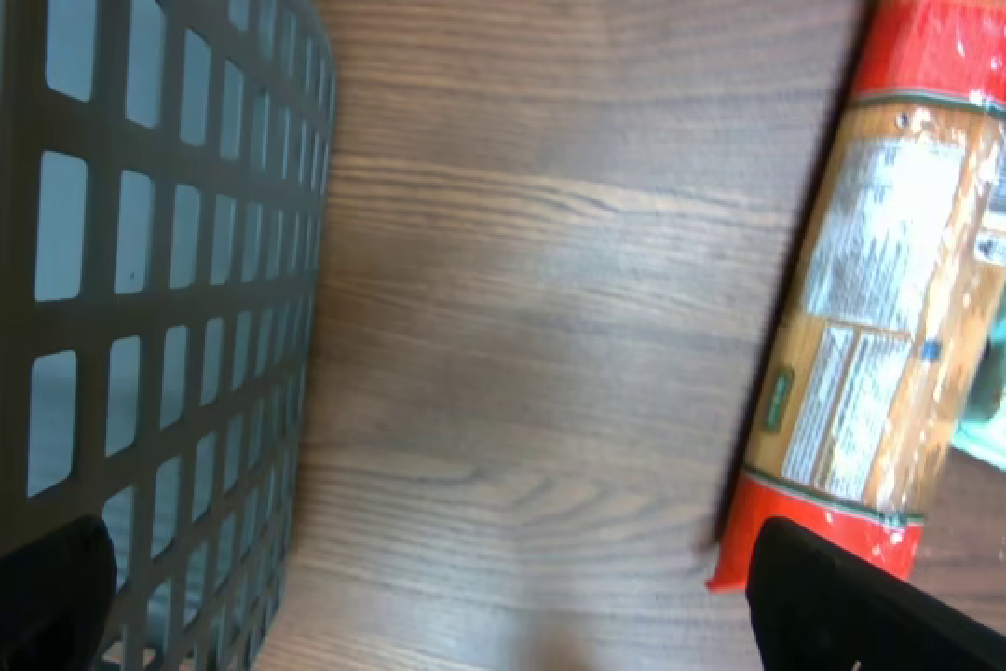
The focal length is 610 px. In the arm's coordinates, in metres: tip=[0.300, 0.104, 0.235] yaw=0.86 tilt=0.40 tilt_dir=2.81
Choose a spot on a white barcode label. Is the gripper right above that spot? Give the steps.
White barcode label: pixel (887, 215)
Where the gripper would land: (486, 360)
Gap right in the image ≈ 0.176 m
Gap up in the image ≈ 0.074 m
Image right, in the arm's axes = (cos(yaw), sin(yaw)) = (cos(0.86), sin(0.86)) = (0.652, 0.758)
Image up, in the arm's axes = (-sin(yaw), cos(yaw)) = (-0.758, 0.652)
Move = gap right · image right + gap up · image up = 0.176 · (0.652, 0.758) + 0.074 · (-0.758, 0.652) = (0.059, 0.182) m
Goal = tip + move = (0.300, 0.104) + (0.059, 0.182) = (0.359, 0.286) m
Length of the move = √(0.059² + 0.182²) = 0.191 m
Lined up (within 0.02 m)? 0.191 ≥ 0.02, so no
